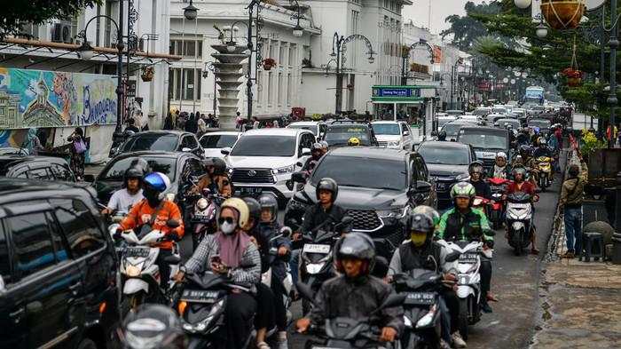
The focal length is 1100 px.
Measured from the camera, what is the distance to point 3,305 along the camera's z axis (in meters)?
7.09

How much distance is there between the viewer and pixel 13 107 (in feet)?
108

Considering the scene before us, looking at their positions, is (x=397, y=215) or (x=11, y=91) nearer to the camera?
(x=397, y=215)

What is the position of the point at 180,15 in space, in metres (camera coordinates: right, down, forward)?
(-8.58, -10.49, 72.69)

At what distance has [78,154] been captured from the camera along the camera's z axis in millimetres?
33688

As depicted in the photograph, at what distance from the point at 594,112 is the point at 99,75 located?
18.1 m

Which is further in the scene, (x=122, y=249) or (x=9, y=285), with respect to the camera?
(x=122, y=249)

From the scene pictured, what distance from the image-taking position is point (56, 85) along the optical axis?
36250 mm

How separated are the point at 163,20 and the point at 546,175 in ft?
83.0

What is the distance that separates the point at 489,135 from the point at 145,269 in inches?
1027

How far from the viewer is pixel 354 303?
7.91 m

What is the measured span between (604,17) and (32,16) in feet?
49.6

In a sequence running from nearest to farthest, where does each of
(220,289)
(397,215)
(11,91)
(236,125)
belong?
1. (220,289)
2. (397,215)
3. (11,91)
4. (236,125)

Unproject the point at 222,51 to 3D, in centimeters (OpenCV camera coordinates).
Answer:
(-411, -570, 5128)

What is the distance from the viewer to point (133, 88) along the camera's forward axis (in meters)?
48.6

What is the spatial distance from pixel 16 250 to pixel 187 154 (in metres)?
13.7

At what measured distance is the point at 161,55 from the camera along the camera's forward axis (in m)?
49.8

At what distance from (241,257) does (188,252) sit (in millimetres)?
9820

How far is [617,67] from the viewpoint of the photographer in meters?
34.7

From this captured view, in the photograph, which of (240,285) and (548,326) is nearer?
(240,285)

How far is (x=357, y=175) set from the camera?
58.0ft

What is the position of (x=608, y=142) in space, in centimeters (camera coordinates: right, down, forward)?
(707, -76, 2616)

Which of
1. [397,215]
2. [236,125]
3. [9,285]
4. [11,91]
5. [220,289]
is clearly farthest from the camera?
[236,125]
